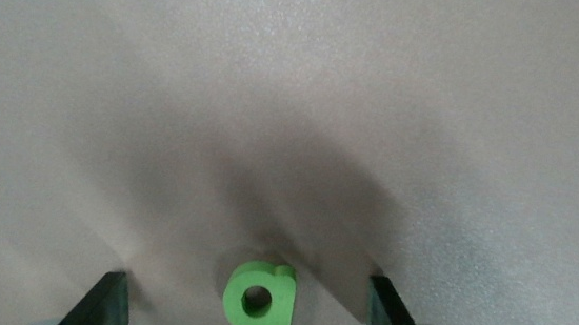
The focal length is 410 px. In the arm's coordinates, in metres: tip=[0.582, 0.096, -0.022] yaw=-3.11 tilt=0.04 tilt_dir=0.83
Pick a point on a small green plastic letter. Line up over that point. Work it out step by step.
Small green plastic letter: pixel (268, 321)
Going straight down, the gripper lands at: (248, 295)
Error right in the image ≈ 0.009 m
Error up in the image ≈ 0.003 m
Image right, in the arm's axes = (cos(yaw), sin(yaw)) = (cos(-3.11), sin(-3.11)) = (-1.000, -0.032)
Image up, in the arm's axes = (-sin(yaw), cos(yaw)) = (0.032, -1.000)
Move = error right · image right + error up · image up = 0.009 · (-1.000, -0.032) + 0.003 · (0.032, -1.000) = (-0.009, -0.003) m
Target = tip + move = (0.582, 0.096) + (-0.009, -0.003) = (0.573, 0.093) m
Distance to move = √((-0.009)² + (-0.003)²) = 0.009 m
Lined up to begin with (within 0.02 m)? 0.009 < 0.02, so yes
